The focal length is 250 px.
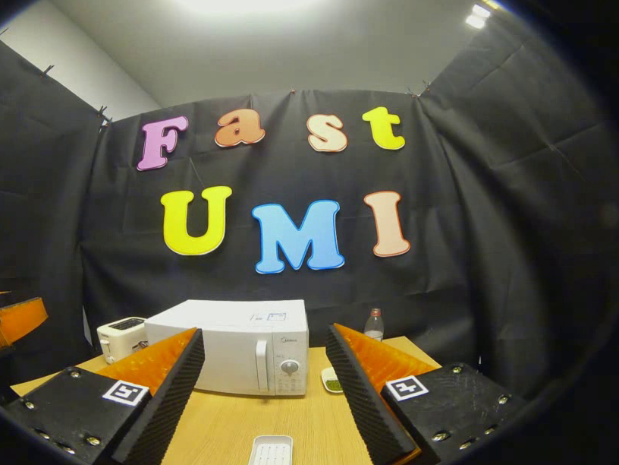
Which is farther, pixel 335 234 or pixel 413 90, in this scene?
pixel 413 90

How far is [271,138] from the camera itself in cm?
100.5

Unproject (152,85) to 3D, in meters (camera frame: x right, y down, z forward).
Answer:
(-1.579, -1.817, 1.745)

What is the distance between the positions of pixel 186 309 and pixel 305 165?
774mm

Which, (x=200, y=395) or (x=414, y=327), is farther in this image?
(x=414, y=327)

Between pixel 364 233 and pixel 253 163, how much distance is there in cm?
56.2

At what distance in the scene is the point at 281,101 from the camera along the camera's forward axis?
1.05 metres

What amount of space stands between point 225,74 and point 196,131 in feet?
5.19

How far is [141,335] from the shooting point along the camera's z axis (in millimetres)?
583

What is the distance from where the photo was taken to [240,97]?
104.0cm

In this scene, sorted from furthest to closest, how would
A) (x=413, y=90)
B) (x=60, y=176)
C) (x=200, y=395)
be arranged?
(x=413, y=90) > (x=60, y=176) > (x=200, y=395)

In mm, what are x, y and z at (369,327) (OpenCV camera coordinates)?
(195, 325, 689)

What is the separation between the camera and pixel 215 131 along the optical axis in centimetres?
99.2

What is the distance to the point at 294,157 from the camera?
99.7 centimetres

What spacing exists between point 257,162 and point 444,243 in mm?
893

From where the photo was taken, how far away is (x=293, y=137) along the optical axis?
101.6 cm

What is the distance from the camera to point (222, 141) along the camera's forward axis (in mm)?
985

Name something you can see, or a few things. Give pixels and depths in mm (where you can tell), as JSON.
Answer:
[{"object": "small white tray", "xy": [269, 459]}, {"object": "bottle", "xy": [374, 323], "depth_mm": 683}, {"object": "microwave oven", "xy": [236, 345], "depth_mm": 475}]
